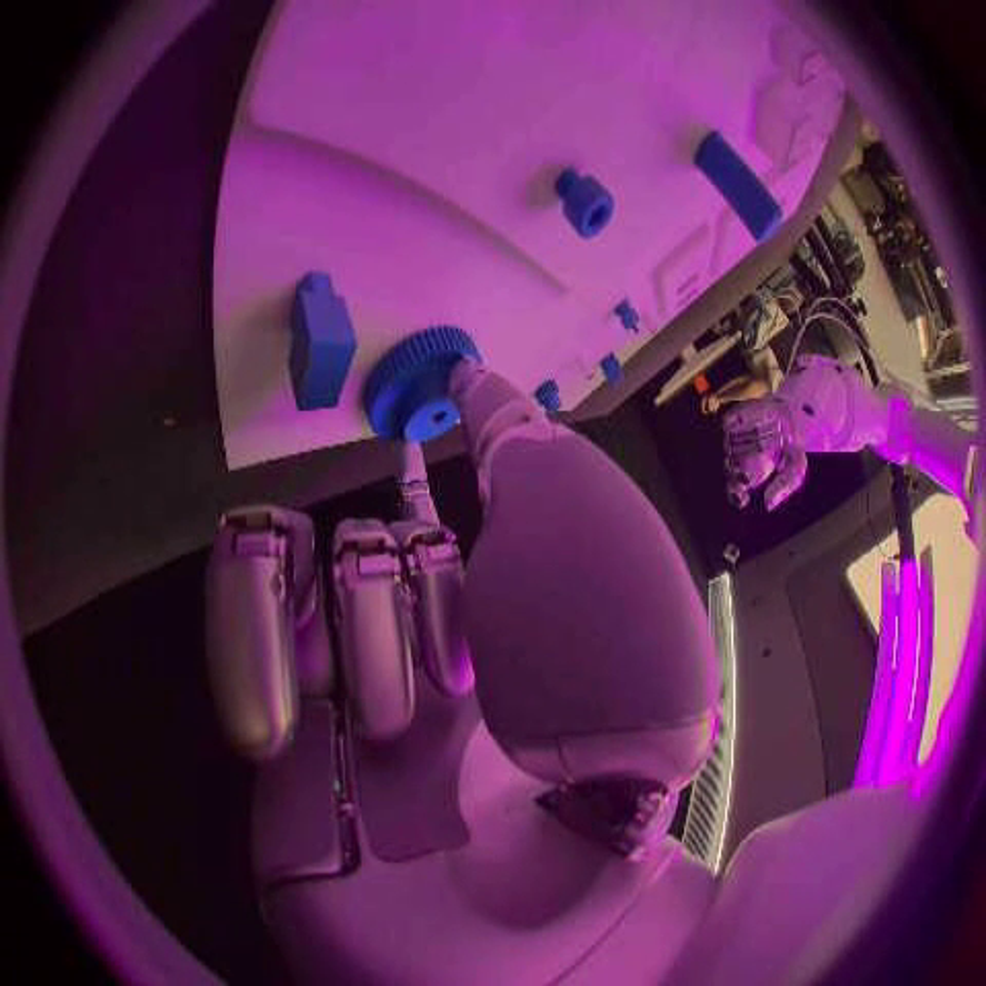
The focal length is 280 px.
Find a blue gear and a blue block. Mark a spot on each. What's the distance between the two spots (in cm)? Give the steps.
Blue gear: at (405, 395), depth ≈ 11.2 cm
Blue block: at (323, 339), depth ≈ 5.2 cm
Offset in the image plane ≈ 0.6 cm
Depth offset = 11.2 − 5.2 = 6.0 cm
Total distance = √(offset in the image plane² + depth offset²) = √(0.6² + 6.0²) = 6.0 cm
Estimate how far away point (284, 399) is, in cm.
8.8
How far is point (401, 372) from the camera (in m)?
0.101
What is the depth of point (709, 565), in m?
2.175
